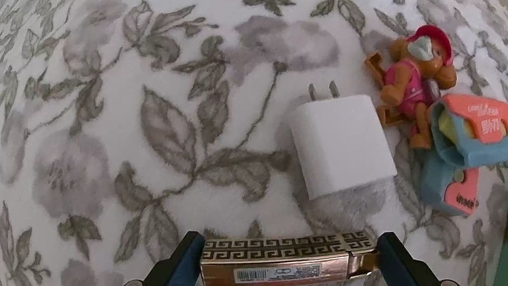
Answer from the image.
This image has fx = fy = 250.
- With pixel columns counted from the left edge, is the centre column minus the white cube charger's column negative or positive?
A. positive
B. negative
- B
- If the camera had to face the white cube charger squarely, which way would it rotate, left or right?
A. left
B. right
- B
